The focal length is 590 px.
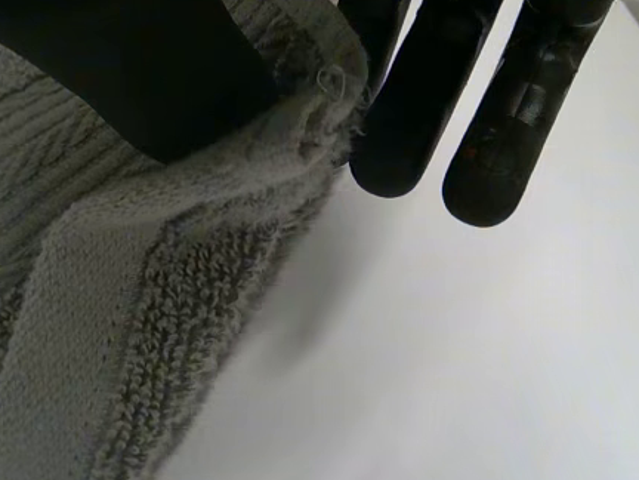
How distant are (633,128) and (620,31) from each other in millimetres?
144

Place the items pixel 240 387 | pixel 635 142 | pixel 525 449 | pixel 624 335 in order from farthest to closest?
1. pixel 635 142
2. pixel 624 335
3. pixel 525 449
4. pixel 240 387

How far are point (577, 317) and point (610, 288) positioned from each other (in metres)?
0.044

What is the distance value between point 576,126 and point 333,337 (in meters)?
0.261

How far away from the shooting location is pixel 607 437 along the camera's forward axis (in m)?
0.268

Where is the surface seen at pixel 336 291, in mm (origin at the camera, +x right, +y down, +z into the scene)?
(6, 18, 207)

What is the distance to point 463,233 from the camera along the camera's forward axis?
260 mm

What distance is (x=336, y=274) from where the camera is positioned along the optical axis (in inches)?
8.24

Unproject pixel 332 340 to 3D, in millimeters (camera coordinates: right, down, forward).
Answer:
(4, 33, 199)

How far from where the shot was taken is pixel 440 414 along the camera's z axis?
0.215 metres

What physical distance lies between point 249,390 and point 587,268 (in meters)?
0.215

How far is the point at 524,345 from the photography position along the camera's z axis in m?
0.256

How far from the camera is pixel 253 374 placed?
178mm

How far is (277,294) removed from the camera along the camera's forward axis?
0.192m

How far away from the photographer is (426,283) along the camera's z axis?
0.771 feet

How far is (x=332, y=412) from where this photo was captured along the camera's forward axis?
189 mm

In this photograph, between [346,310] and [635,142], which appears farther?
[635,142]

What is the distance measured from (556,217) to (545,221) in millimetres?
13

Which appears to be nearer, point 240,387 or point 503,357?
point 240,387

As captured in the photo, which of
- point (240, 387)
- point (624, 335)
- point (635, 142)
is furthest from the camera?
point (635, 142)

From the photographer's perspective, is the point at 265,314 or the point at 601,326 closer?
the point at 265,314

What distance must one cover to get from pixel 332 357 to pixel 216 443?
0.049 metres

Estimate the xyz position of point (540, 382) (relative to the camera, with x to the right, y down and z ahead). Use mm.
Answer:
(94, 61, 254)
